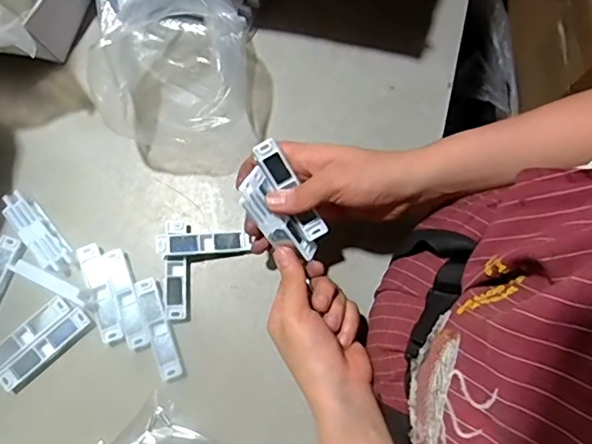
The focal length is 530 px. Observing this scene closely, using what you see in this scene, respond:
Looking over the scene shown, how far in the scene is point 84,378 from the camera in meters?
0.50

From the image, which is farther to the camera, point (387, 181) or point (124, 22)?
point (124, 22)

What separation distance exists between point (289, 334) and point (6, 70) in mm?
423

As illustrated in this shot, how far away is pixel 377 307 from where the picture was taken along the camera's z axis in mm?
443

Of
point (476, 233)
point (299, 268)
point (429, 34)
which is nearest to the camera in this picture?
point (476, 233)

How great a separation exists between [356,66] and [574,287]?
15.15 inches

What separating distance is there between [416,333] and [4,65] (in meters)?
0.51

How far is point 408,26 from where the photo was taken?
0.56m

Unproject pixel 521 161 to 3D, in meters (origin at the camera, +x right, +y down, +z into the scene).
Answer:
(0.177, -0.049, 0.415)

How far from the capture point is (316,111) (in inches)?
21.84

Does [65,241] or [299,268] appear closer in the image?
[299,268]

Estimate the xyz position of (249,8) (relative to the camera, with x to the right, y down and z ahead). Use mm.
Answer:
(-50, -233, 557)

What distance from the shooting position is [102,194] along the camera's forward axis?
0.53 meters

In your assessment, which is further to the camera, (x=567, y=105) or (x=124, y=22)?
(x=124, y=22)

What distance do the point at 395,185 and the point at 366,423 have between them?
0.585ft

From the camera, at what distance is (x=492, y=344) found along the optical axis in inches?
10.55

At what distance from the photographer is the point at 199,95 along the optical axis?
539 mm

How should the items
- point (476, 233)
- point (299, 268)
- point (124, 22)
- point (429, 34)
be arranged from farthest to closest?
point (429, 34), point (124, 22), point (299, 268), point (476, 233)

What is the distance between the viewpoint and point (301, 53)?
56.1cm

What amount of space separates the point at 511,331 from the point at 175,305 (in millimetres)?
331

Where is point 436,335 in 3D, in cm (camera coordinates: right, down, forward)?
(8.5, 6.8, 32.4)

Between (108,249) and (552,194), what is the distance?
0.40 metres

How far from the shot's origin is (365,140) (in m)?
0.55
